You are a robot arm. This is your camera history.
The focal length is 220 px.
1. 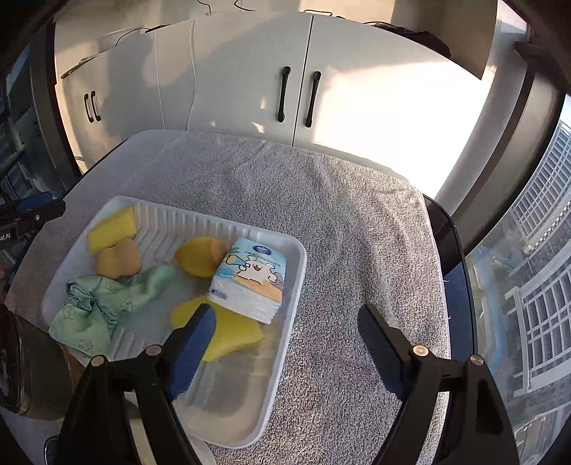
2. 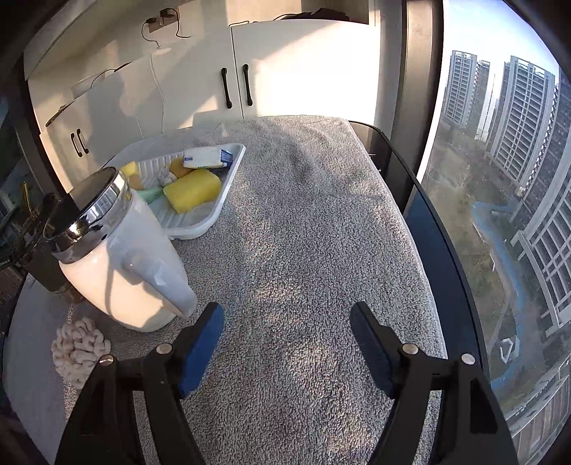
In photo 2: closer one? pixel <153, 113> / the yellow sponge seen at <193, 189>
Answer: the yellow sponge seen at <193, 189>
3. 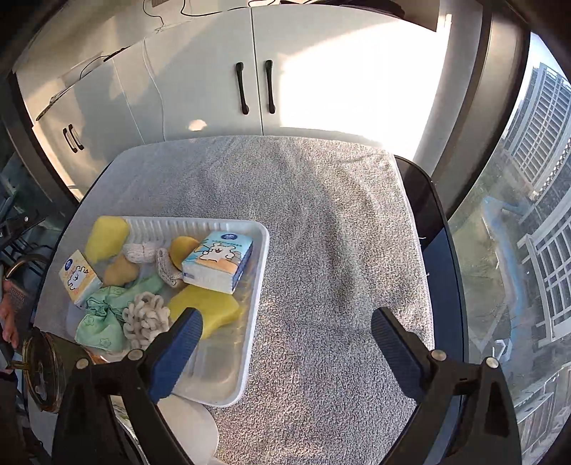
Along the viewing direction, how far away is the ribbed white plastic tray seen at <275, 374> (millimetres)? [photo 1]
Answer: roughly 139 mm
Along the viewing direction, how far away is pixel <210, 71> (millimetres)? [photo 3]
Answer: roughly 339 mm
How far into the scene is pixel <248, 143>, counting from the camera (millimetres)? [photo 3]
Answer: roughly 391 mm
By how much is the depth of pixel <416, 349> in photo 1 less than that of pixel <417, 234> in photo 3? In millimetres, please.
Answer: 211 mm
